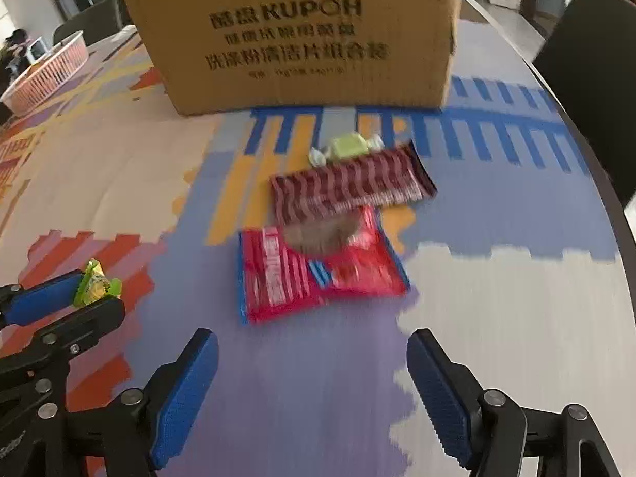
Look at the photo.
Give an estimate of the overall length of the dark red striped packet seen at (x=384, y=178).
~96 mm
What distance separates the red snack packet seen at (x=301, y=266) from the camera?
~153 mm
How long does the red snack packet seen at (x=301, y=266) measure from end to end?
~79 mm
